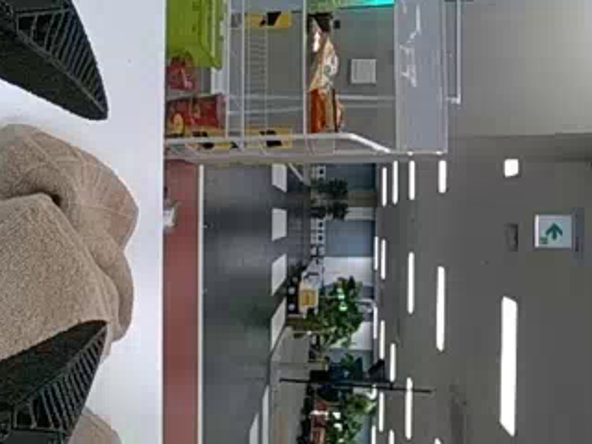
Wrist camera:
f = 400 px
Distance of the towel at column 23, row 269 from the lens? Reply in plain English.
The depth of the towel at column 23, row 269 is 0.22 m.
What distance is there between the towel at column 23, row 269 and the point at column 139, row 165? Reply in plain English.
The distance separating the towel at column 23, row 269 and the point at column 139, row 165 is roughly 0.24 m.
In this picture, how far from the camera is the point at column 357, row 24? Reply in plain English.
In this image, the depth of the point at column 357, row 24 is roughly 2.09 m.
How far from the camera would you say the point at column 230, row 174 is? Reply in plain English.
Along the camera's viewing axis, the point at column 230, row 174 is 4.00 m out.
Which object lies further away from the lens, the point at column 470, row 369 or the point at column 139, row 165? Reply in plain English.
Depth comparison of the point at column 470, row 369 and the point at column 139, row 165: the farther is the point at column 470, row 369.
